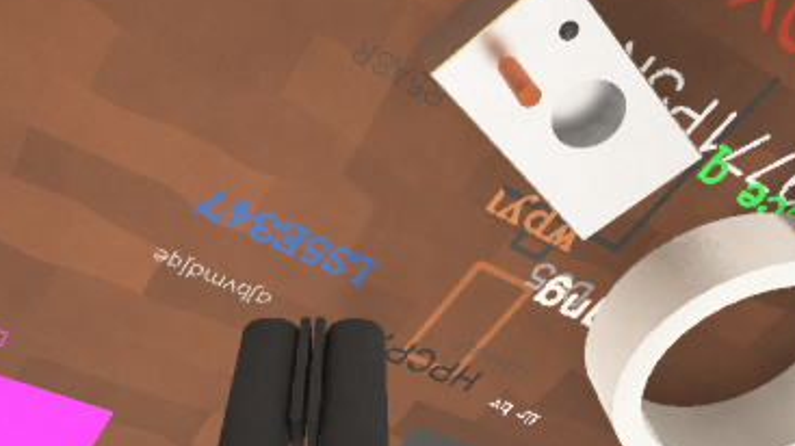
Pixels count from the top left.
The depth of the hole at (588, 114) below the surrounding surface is 0.4 inches.
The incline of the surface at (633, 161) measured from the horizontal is 0°.
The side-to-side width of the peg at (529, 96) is 0.2 inches.
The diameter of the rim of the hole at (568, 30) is 0.2 inches.
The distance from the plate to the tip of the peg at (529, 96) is 0.7 inches.
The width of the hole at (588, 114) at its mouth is 0.7 inches.
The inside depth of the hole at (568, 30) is 0.3 inches.
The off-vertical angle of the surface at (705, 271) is 0°.
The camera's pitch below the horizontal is 55°.
